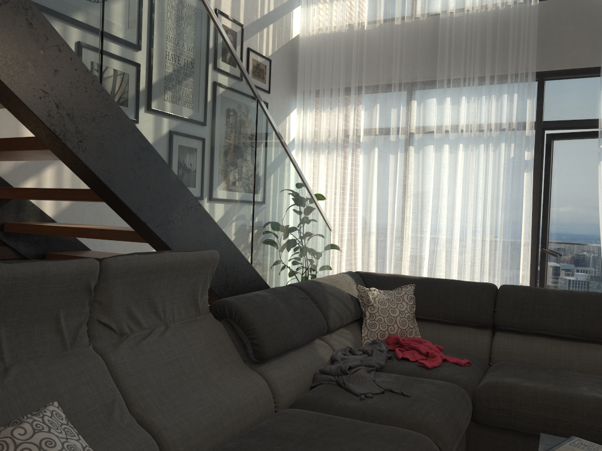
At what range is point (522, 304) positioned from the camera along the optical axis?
9.90 ft

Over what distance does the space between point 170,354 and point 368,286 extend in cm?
184

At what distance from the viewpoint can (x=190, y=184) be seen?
233cm

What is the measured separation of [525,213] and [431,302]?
5.82 ft

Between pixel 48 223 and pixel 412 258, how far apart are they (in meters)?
3.19

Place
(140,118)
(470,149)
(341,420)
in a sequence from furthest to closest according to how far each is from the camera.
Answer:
(470,149), (140,118), (341,420)

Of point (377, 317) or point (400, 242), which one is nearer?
point (377, 317)

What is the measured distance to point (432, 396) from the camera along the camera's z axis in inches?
84.9

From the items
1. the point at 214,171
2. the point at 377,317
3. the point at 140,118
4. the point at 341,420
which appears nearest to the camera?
the point at 341,420

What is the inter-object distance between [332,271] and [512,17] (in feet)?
9.42

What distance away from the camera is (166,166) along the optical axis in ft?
6.96

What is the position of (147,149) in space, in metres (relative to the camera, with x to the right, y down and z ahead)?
(-0.59, -0.30, 2.02)

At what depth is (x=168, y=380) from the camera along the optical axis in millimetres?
1788

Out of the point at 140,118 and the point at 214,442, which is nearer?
the point at 214,442

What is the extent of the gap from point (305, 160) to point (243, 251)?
2839 mm

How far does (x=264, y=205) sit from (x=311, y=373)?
3.20ft

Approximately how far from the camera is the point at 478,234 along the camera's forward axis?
478 centimetres

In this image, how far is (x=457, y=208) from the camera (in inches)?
192

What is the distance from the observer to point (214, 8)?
4295 mm

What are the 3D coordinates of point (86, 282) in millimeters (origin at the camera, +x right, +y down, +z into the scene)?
(-666, 178, 1617)

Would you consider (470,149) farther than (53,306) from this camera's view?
Yes

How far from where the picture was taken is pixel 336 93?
17.3 ft

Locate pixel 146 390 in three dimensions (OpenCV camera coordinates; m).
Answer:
(-0.50, 0.54, 1.69)
